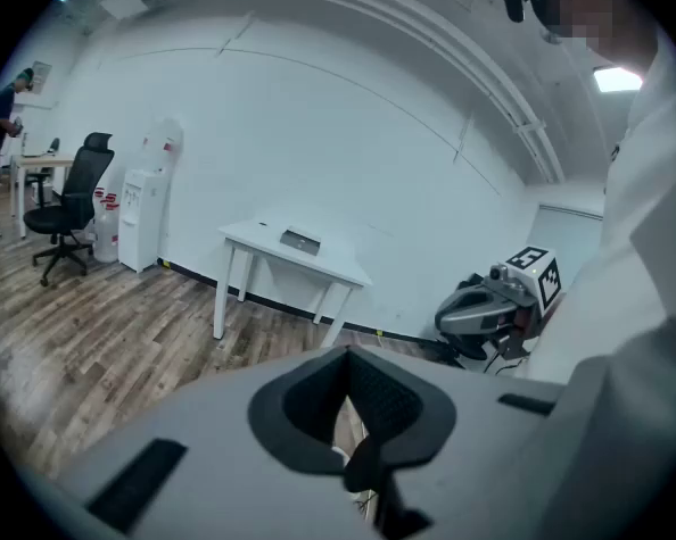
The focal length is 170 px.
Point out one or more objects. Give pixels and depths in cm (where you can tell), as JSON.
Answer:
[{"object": "water dispenser", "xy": [139, 213]}, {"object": "box", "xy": [299, 242], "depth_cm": 95.2}]

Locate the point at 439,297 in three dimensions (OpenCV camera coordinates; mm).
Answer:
(1188, 327, 1813)

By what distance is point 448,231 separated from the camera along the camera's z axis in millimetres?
1520

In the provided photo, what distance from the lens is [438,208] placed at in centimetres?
142.3

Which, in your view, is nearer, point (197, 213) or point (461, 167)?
point (197, 213)

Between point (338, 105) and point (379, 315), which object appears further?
point (379, 315)

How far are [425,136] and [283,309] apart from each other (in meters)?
2.029

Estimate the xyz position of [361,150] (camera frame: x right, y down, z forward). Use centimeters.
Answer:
(17.8, -94.7, 118.0)

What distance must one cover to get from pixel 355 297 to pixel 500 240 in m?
2.169

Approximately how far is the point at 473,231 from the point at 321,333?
193.6cm

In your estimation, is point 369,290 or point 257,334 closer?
point 257,334

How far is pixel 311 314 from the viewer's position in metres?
1.602

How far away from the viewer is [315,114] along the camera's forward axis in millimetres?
1035

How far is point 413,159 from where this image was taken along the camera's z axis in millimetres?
1237

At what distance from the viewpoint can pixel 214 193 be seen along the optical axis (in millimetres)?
1147

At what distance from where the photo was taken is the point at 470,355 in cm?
138.4

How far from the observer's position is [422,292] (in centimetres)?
174.2

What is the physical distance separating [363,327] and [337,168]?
5.087 ft
